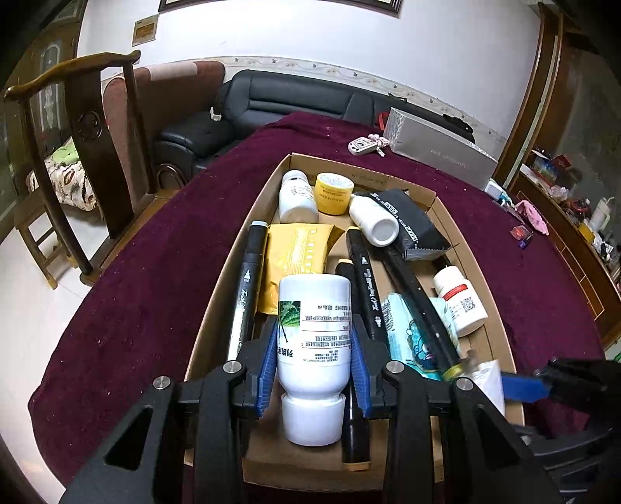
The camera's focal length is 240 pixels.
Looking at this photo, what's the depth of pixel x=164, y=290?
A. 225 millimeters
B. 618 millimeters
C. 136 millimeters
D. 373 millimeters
C. 136 millimeters
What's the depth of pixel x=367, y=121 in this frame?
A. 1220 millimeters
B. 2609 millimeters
A. 1220 millimeters
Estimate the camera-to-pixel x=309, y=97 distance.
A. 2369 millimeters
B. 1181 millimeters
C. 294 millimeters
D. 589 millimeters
B. 1181 millimeters
